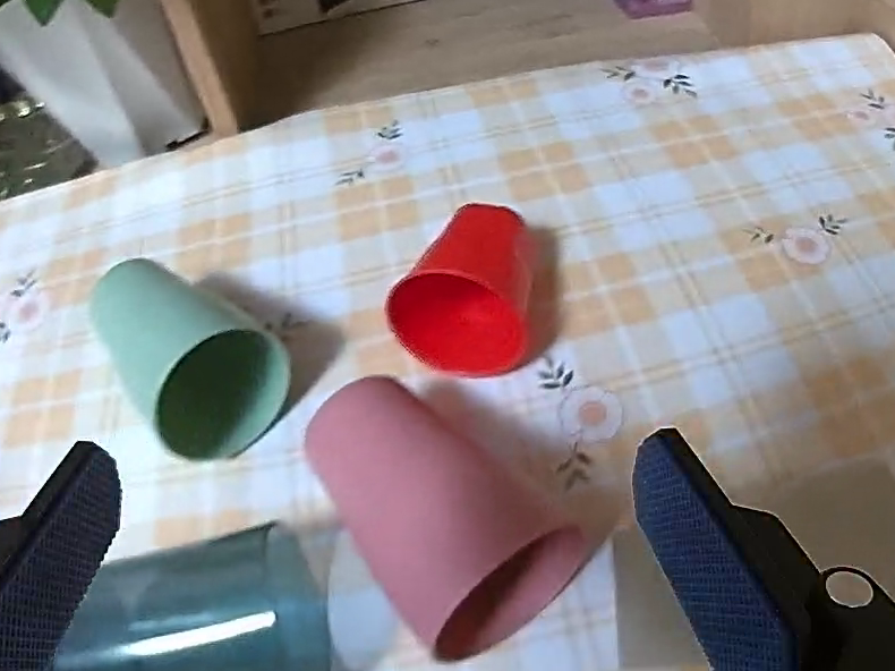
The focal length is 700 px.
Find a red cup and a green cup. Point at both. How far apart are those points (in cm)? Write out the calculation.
Red cup: pixel (460, 303), depth ≈ 34.3 cm
Green cup: pixel (209, 380), depth ≈ 34.2 cm
Difference across the image ≈ 13.1 cm
Depth difference = 34.3 - 34.2 = 0.1 cm
Straight-line distance = √(difference across the image² + depth difference²) = √(13.1² + 0.1²) = 13.1 cm
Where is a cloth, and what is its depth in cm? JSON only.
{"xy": [787, 266], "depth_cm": 33.4}
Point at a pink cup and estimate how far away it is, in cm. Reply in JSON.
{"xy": [467, 553], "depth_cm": 20.4}
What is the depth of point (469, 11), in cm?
63.0
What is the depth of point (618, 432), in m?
0.295
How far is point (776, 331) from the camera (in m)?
0.309
